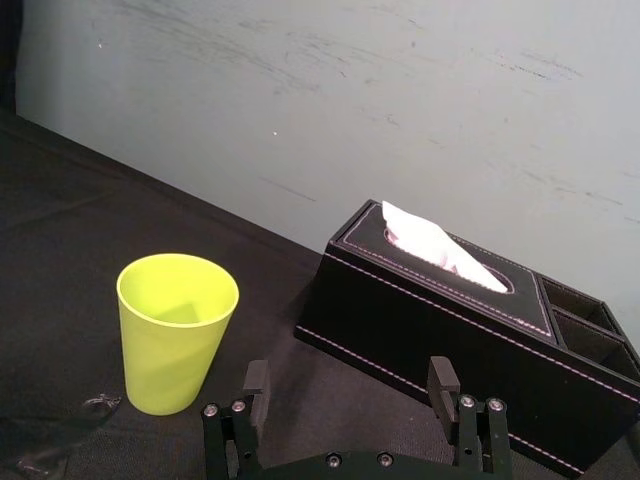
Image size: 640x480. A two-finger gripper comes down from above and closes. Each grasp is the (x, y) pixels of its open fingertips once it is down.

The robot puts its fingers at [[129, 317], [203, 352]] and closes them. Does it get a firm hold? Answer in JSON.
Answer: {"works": false, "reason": "too_narrow"}

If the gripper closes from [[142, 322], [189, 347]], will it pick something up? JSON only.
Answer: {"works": false, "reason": "too_narrow"}

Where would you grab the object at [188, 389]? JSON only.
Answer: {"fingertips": [[92, 319], [246, 334]]}

